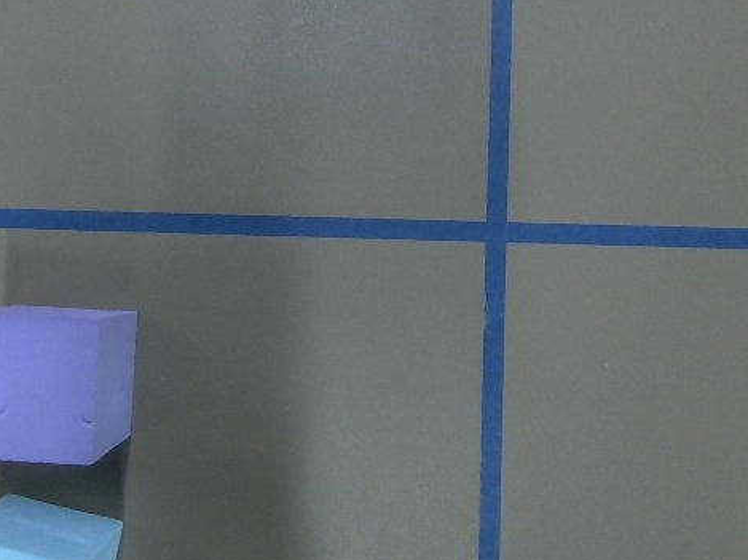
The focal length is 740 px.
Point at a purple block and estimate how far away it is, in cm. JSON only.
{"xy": [43, 374], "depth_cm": 30.2}
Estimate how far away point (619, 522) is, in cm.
34.6
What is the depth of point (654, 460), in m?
0.35
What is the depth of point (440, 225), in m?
0.36
